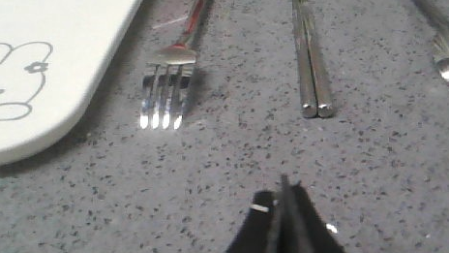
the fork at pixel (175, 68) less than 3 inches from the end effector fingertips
No
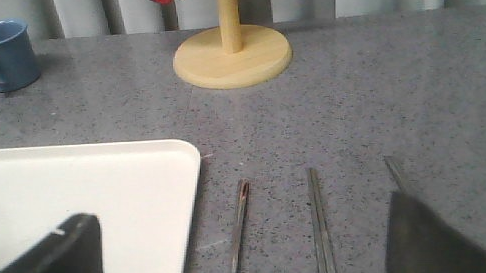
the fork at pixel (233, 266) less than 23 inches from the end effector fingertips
Yes
